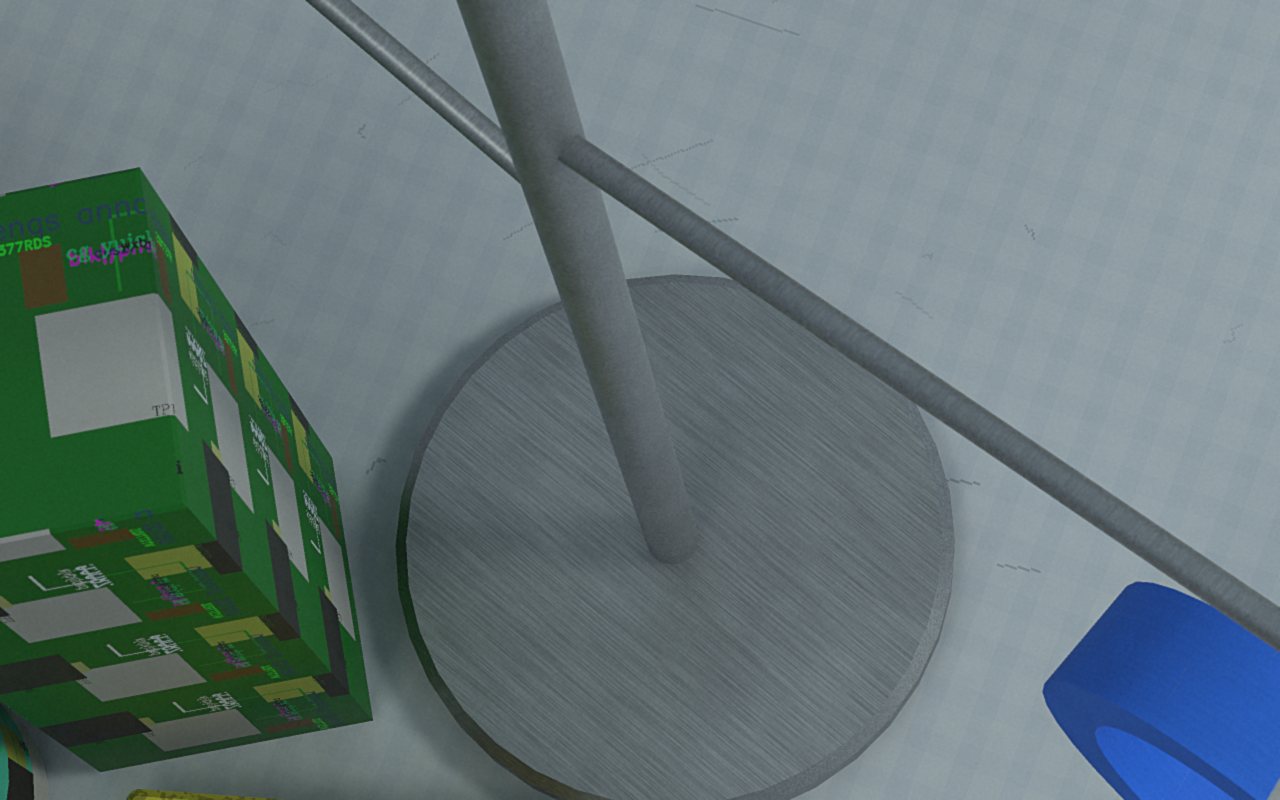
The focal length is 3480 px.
Compare the depth of the spot at (x=855, y=507) and the box at (x=156, y=498); which is closer to the camera?
Answer:
the box at (x=156, y=498)
At what distance from the camera does the spot at (x=1104, y=791) appear?
Answer:
81.7 cm
Guess how far the spot at (x=700, y=231) is from the lens.
Answer:
53.4 cm
The spot at (x=678, y=390) closer than the spot at (x=74, y=359)? Write 1 for yes and 0 for no.
Answer:
0
what's the real distance the box at (x=156, y=498) to the spot at (x=74, y=359)
Answer:
3.1 cm
Quick sanity check: the spot at (x=1248, y=758) more than 130 cm out from the camera? Write 1 for yes and 0 for no.
Answer:
0
